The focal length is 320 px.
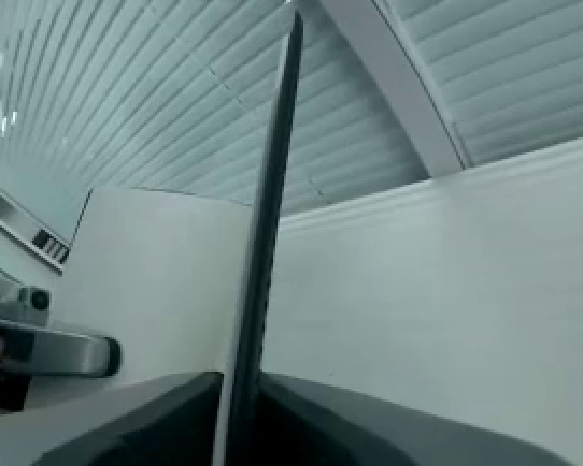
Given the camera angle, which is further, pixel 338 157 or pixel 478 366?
pixel 338 157

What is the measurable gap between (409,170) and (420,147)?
66mm

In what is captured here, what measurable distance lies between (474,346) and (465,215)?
0.373ft

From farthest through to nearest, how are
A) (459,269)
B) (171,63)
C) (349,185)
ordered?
(349,185) → (171,63) → (459,269)

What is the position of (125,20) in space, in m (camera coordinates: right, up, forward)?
(-0.177, 0.238, 0.285)

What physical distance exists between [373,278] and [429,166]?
0.12 metres

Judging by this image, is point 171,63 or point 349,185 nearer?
point 171,63

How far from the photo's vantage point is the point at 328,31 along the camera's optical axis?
264mm

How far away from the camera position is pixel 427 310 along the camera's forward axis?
247 mm

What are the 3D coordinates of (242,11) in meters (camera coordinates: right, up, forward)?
(-0.040, 0.208, 0.263)

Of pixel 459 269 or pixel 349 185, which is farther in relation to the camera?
pixel 349 185

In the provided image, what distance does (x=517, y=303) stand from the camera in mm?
204

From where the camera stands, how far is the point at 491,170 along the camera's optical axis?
27.9 cm

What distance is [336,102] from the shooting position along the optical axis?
0.32 m

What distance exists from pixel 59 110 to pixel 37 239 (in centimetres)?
176.7

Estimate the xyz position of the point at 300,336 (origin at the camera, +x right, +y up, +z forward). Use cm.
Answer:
(1.0, -9.9, 30.9)

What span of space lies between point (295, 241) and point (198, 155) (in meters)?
0.19

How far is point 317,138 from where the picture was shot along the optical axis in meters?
0.37

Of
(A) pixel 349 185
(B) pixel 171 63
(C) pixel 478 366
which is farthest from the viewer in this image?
(A) pixel 349 185

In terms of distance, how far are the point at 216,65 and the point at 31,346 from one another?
0.31 meters

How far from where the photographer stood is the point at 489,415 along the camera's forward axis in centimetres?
17.6

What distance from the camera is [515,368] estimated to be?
18.3cm

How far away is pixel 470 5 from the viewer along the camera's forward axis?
21.8 centimetres
